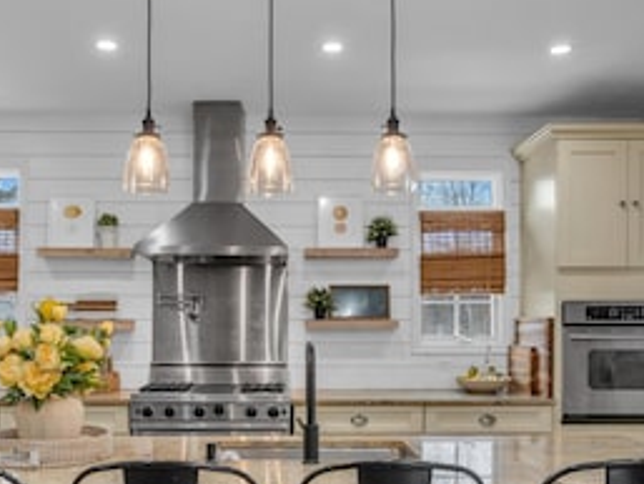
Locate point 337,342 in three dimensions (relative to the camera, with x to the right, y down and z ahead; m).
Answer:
(0.09, 0.64, 5.63)

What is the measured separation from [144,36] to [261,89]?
41.5 inches

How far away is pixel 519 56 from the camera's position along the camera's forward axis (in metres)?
4.54

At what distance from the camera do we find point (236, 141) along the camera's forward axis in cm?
537

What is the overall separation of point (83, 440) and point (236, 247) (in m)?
2.51

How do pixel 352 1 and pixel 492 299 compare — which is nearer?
pixel 352 1

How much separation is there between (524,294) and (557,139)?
1.05m

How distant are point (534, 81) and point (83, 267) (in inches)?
114

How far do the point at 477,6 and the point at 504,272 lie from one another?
88.4 inches

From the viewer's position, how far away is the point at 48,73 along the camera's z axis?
4789mm

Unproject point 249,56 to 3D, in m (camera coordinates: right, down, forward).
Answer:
(-0.36, -0.90, 4.51)

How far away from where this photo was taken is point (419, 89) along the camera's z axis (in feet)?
16.7

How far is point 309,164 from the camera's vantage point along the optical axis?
5.72m

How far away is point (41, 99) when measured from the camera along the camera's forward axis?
529 cm

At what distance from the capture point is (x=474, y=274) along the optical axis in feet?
18.7

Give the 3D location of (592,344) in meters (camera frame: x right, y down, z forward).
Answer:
(1.50, 0.58, 4.99)

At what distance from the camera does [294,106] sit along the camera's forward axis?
17.9 ft

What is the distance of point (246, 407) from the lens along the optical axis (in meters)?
4.81

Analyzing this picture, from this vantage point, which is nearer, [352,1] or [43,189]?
[352,1]

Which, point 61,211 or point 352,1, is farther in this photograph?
point 61,211

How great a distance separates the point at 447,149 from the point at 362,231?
763mm
